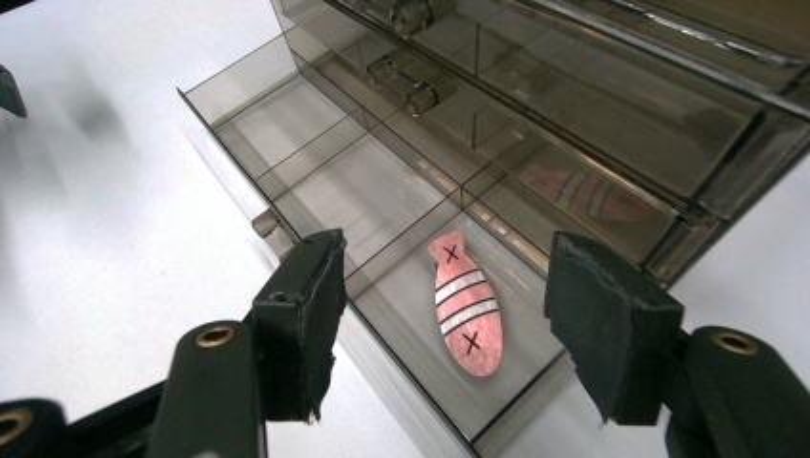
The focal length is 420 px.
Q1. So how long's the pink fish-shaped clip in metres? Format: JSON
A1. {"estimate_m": 0.057}

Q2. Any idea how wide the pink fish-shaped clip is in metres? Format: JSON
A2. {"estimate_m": 0.022}

